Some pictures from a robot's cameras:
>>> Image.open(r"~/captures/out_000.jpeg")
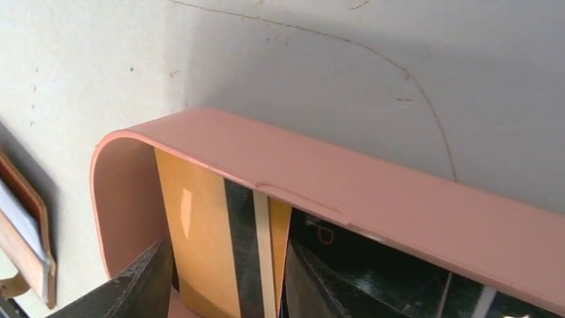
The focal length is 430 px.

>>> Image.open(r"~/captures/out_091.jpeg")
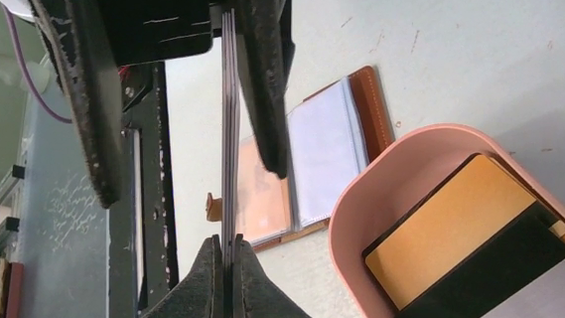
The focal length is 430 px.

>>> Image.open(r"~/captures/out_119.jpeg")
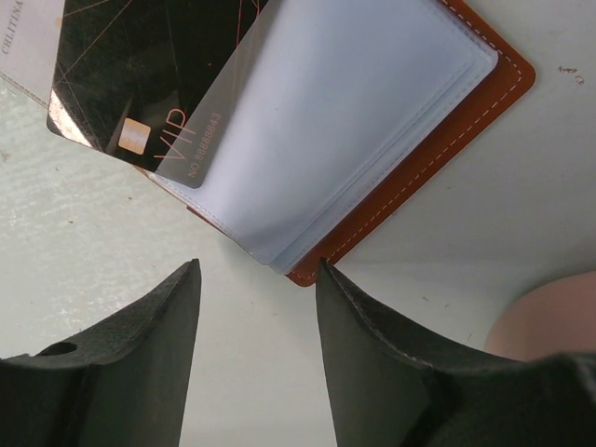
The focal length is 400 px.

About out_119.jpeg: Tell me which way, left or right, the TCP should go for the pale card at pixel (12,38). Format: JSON {"result": "left"}
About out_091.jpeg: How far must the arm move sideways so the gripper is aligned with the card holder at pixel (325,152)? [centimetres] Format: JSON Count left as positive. {"left_cm": -7}
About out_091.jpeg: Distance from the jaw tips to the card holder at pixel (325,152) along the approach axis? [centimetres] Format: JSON {"result_cm": 14}
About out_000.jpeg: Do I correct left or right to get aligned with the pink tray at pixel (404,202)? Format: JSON {"result": "right"}
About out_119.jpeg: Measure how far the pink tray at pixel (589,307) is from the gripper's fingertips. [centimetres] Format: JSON {"result_cm": 11}
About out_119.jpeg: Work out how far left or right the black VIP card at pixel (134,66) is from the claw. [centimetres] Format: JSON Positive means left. {"left_cm": 4}
